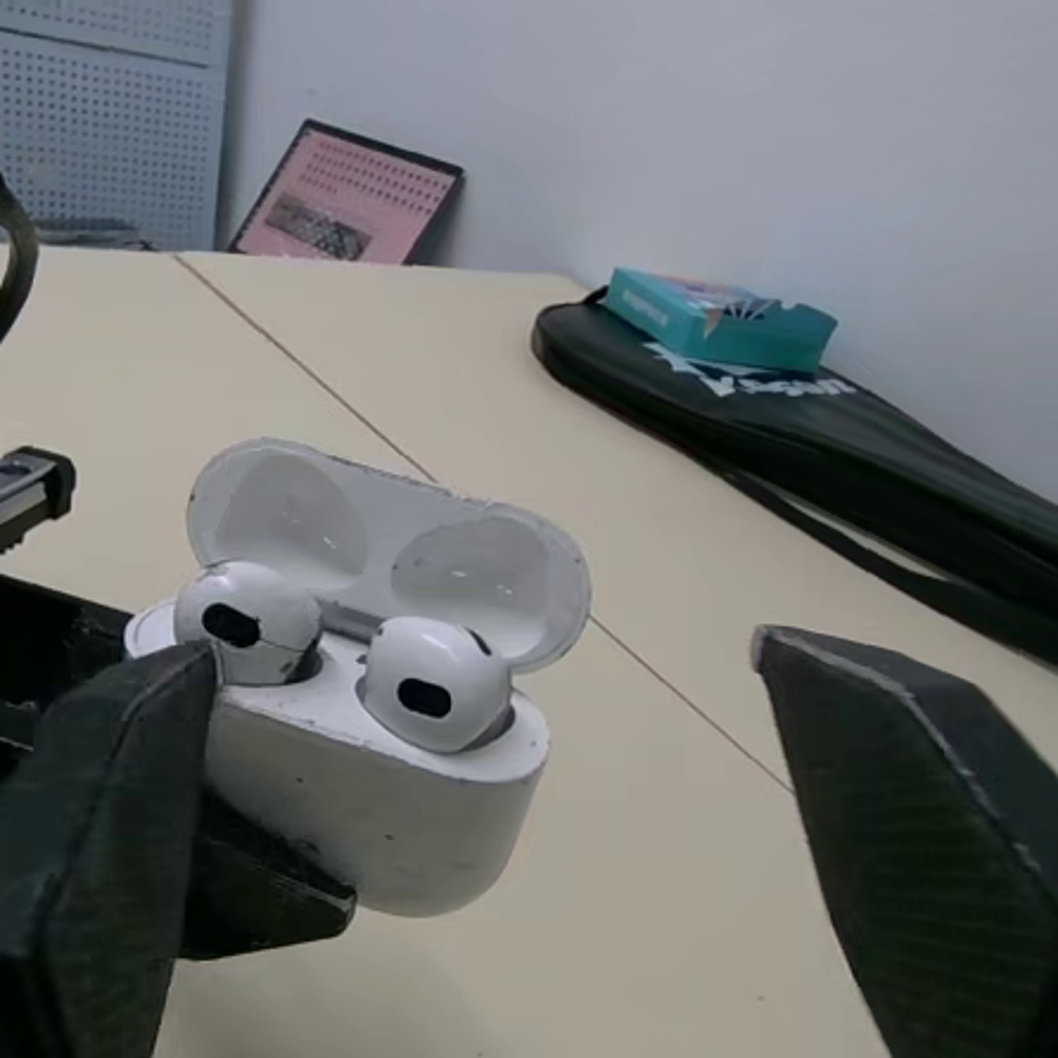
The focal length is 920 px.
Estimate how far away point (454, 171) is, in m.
0.980
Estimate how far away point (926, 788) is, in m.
0.070
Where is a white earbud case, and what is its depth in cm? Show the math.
Location: (409, 824)
Opposite edges: (304, 848), (411, 482)
Size in the image = √((411 − 304)² + (848 − 482)²) = 381 px
Real size ≈ 4.7 cm
Distance from the camera = focal length × real size ÷ size in the image = 920 × 4.7 ÷ 381 = 11.3 cm
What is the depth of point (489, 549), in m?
0.112
